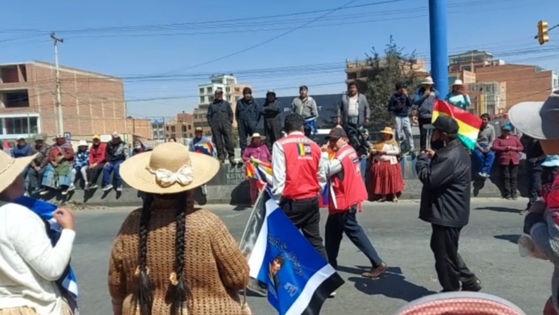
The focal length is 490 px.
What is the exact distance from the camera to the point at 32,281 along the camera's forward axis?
101 inches

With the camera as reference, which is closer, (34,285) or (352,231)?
(34,285)

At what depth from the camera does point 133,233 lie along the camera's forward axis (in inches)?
101

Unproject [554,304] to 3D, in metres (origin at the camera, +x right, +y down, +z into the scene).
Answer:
(1.34, 0.71, 2.40)

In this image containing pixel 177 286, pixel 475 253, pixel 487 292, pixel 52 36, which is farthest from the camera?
pixel 52 36

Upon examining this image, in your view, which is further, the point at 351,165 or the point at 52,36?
the point at 52,36

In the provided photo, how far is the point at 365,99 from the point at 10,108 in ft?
235

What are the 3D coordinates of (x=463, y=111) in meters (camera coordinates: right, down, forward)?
(2.08, -0.52, 5.56)

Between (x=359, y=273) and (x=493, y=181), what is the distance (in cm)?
657

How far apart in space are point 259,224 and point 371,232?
4.43 metres

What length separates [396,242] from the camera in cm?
755

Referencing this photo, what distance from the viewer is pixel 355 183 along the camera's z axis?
5770 millimetres

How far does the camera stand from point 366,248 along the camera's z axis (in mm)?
5902

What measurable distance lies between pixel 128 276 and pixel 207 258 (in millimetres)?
473

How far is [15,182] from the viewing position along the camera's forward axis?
2.71m

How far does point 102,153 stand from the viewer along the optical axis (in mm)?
13445

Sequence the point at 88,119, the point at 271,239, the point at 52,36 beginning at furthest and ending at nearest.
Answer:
the point at 88,119 → the point at 52,36 → the point at 271,239

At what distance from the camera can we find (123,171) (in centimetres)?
270

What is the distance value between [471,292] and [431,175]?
133 inches

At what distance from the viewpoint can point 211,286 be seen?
2549 millimetres

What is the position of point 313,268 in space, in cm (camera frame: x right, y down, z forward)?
(28, 92, 410)

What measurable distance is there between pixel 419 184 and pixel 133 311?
10.1 m

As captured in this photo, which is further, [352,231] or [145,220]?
[352,231]
